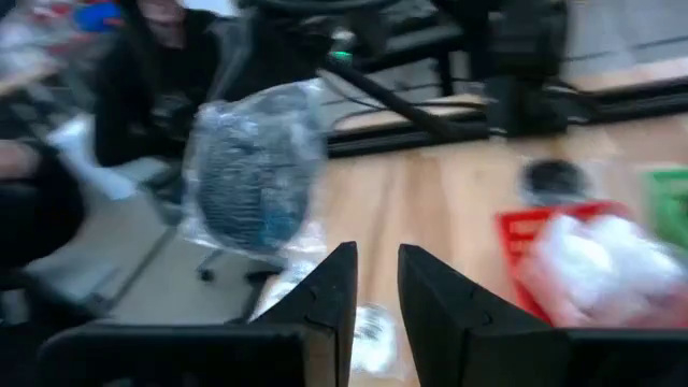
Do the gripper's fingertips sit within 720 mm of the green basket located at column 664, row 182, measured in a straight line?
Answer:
Yes
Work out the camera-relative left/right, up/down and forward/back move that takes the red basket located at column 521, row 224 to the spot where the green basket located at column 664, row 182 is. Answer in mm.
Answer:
137 mm right; 43 mm up; 12 mm back
